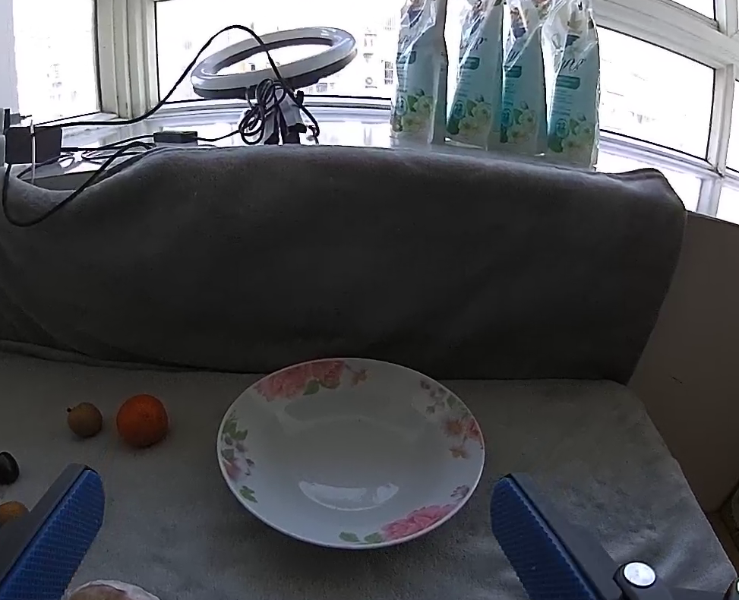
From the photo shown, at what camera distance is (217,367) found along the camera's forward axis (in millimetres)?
402

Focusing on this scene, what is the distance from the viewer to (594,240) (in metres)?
0.36

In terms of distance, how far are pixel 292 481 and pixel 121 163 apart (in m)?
0.28

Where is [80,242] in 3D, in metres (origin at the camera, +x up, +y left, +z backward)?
(0.052, 0.231, -0.327)

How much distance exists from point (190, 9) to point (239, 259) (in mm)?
957

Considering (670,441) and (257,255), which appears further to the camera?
(670,441)

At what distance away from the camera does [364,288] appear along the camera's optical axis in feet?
1.24

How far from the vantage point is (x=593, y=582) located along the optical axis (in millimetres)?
66

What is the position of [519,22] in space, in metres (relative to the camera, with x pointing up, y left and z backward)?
(0.315, -0.182, -0.448)

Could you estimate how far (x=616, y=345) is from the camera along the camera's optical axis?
0.40m

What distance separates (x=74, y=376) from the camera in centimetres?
37.3

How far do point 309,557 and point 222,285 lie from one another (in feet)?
0.71

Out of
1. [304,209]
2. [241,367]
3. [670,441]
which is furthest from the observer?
[670,441]

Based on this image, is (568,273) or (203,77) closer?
(568,273)

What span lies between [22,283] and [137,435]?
20.7 centimetres

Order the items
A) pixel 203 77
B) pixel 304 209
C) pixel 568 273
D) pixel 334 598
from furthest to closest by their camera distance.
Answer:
pixel 203 77, pixel 568 273, pixel 304 209, pixel 334 598

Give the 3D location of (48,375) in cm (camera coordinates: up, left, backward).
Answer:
(-6.9, 30.5, -36.9)

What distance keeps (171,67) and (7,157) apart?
2.595 ft

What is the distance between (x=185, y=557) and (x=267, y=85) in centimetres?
41.4

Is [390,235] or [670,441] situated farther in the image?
[670,441]

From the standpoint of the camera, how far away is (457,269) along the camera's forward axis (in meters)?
0.37

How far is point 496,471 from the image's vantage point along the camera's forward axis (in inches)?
12.50

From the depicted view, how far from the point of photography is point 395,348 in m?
0.41
